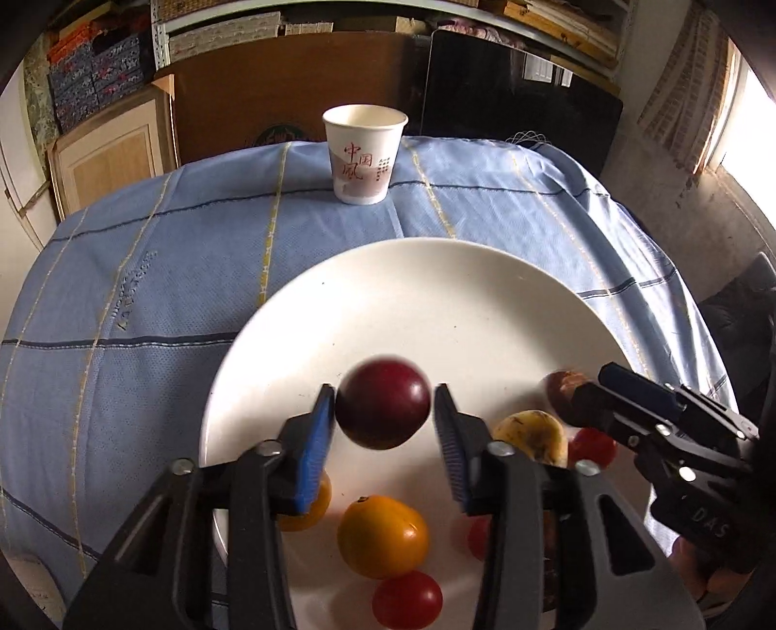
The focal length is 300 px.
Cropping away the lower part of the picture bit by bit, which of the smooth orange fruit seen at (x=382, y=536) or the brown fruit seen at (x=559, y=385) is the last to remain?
the brown fruit
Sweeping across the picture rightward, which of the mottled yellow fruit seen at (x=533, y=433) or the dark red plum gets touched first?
the dark red plum
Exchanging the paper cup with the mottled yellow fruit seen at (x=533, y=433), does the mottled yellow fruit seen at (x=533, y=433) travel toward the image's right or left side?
left
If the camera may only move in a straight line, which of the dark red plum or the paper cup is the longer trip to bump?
the paper cup
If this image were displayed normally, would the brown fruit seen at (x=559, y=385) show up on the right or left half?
right
